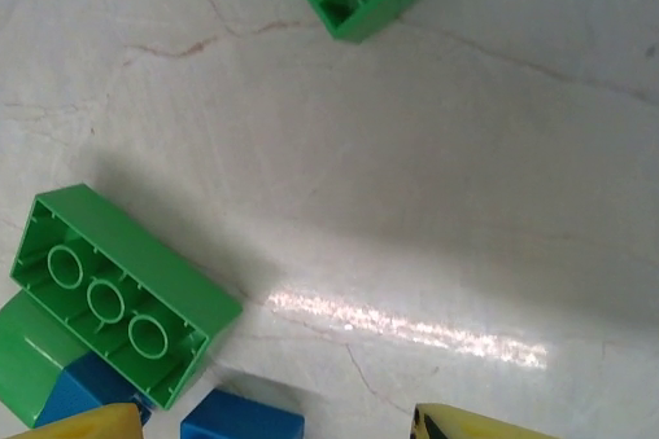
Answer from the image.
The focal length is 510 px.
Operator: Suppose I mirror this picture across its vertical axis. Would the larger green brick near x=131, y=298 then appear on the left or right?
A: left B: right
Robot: B: right
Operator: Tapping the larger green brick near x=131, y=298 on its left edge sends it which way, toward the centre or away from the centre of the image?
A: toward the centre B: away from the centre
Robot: A: toward the centre
